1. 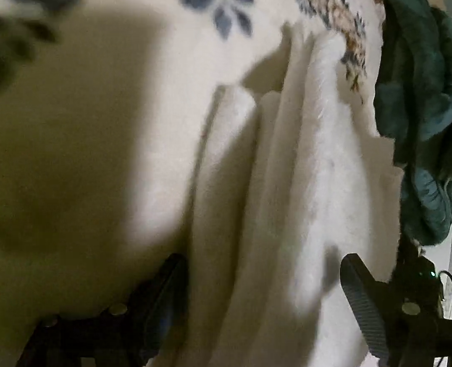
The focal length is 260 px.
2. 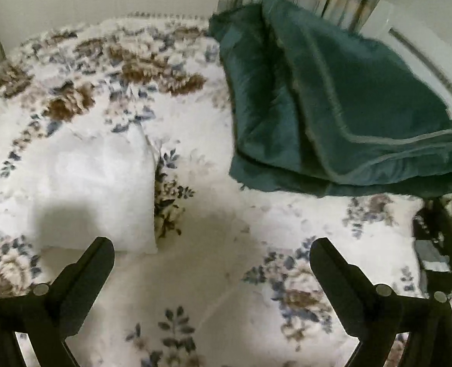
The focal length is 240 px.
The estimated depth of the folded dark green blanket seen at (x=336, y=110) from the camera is 0.329 m.
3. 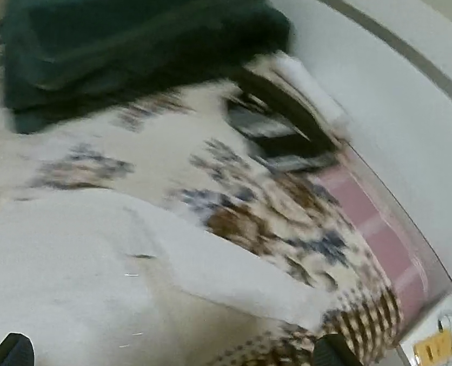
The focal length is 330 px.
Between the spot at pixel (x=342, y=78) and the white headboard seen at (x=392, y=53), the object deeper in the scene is the spot at pixel (x=342, y=78).
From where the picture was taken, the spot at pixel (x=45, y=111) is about 0.752 m away.
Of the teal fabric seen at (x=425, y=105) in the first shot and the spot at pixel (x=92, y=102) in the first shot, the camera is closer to the spot at pixel (x=92, y=102) in the first shot.
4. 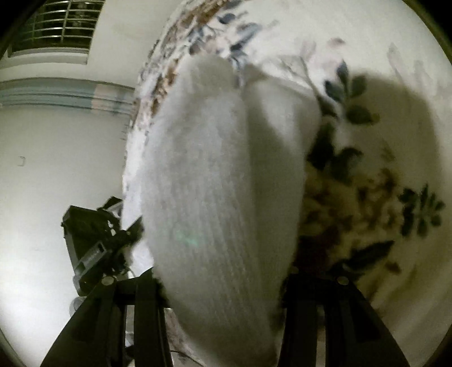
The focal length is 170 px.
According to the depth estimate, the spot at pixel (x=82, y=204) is 1.221 m from the camera.
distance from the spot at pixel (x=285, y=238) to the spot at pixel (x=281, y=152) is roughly 0.039 m
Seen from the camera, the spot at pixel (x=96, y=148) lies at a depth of 1.330 m.
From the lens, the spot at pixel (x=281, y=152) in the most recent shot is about 0.075 m away.
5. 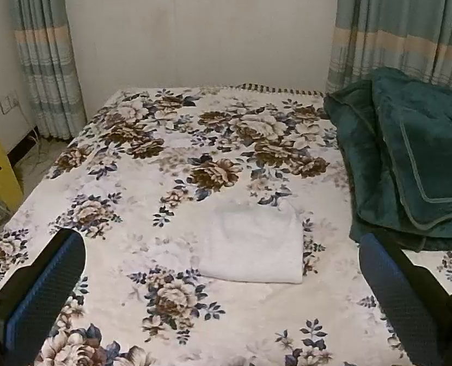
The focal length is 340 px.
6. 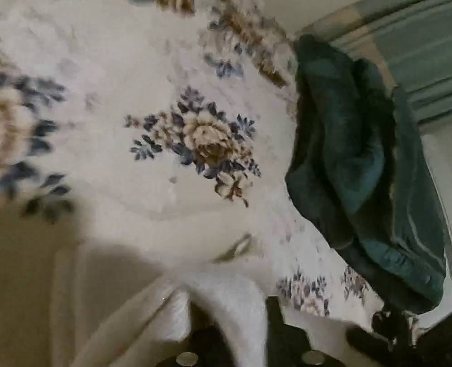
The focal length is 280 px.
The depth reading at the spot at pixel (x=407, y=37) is 1.038 m.
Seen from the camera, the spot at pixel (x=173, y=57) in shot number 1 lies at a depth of 0.088 m.
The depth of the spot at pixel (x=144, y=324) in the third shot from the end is 0.050 m.
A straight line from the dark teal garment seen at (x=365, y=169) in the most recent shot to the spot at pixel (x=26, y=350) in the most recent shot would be 0.566 m long.
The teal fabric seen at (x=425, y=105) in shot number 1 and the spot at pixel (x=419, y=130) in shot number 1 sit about 0.065 m from each other.
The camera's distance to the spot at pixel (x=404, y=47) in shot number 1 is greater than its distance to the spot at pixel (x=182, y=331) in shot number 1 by 0.343 m.
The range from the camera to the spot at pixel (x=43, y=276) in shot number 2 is 0.302 m.
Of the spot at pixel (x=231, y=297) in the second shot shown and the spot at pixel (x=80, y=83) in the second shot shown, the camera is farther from the spot at pixel (x=80, y=83) in the second shot shown.
